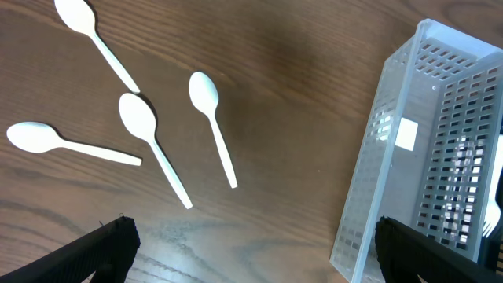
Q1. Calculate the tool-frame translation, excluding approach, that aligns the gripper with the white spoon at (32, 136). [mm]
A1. 278 left and 62 down

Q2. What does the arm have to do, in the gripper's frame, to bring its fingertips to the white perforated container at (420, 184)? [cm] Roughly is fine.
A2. 25 right, 15 down and 24 forward

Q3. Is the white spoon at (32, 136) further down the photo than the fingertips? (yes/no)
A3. no

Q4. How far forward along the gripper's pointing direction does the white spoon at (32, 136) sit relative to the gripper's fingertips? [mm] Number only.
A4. 217

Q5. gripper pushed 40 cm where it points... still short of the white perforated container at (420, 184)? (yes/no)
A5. no

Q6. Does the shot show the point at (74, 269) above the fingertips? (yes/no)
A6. no

